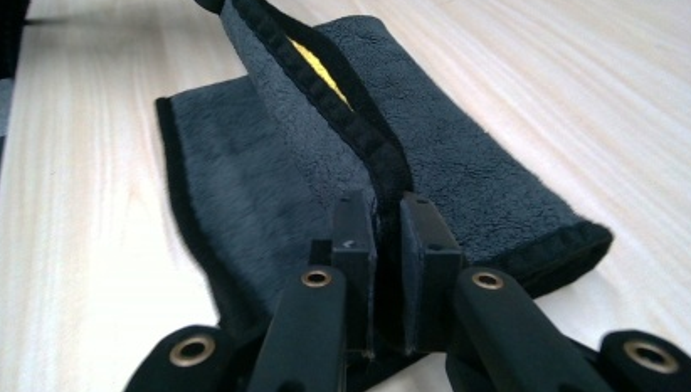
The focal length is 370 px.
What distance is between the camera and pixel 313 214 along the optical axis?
0.17 m

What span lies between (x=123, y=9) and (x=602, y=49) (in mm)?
382

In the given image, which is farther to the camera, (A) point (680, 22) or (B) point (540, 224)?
(A) point (680, 22)

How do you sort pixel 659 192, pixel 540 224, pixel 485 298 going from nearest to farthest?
pixel 485 298 < pixel 540 224 < pixel 659 192

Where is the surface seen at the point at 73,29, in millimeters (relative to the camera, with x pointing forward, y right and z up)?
(297, -225, 137)

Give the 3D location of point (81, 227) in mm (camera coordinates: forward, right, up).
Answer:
(182, -133, -16)

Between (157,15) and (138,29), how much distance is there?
0.02 meters

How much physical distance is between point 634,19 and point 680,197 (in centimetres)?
17.1

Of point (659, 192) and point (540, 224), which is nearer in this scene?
point (540, 224)

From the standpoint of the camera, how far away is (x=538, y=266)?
12.0 centimetres

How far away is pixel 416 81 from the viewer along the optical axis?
0.22 metres

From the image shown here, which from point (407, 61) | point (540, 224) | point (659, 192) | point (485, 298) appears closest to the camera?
point (485, 298)

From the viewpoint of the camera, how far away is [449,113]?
20.4cm

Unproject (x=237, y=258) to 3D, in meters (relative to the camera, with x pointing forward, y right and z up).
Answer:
(0.162, -0.048, -0.028)

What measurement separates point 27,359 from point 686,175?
12.37 inches

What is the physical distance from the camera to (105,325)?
15.2 cm

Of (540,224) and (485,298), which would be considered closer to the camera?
(485,298)

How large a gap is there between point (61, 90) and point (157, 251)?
0.543 feet

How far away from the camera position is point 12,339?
5.91 inches

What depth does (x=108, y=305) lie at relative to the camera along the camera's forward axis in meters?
0.16

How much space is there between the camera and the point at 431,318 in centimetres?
7.6

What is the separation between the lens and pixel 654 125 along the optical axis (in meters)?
0.21

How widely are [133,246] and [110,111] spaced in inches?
4.34
